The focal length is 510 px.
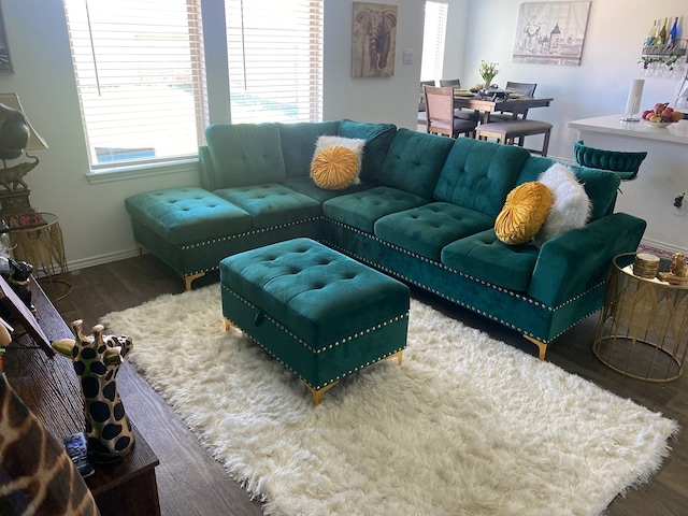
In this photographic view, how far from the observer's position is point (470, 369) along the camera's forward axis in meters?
2.39

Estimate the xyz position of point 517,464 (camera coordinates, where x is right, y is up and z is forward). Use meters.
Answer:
(0.62, -0.74, 1.84)

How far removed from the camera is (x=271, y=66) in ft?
13.4

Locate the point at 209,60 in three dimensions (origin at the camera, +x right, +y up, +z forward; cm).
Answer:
(-95, 139, 363)

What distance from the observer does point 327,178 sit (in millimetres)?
3607

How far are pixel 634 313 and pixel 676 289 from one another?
29 cm

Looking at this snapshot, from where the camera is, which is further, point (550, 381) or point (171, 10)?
point (171, 10)

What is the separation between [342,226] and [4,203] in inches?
77.3

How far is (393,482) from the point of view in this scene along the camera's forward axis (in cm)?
175

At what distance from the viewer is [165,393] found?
85.7 inches

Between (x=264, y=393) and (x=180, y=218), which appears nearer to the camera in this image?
(x=264, y=393)

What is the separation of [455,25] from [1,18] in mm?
6372

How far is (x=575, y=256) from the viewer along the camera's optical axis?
2.32 meters

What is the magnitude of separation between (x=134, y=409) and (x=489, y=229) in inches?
80.6

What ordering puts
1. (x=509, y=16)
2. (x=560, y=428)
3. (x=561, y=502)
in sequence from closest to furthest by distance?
1. (x=561, y=502)
2. (x=560, y=428)
3. (x=509, y=16)

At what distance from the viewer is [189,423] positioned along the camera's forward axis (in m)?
2.02

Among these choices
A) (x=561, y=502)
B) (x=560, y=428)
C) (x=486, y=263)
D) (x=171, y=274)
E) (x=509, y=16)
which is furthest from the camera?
(x=509, y=16)

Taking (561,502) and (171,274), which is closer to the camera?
(561,502)

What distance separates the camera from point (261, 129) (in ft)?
12.4

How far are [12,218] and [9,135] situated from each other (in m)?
0.94

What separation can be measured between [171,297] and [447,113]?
4056mm

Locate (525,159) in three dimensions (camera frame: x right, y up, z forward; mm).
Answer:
(1067, 579, 3033)

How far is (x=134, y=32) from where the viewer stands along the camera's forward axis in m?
3.33
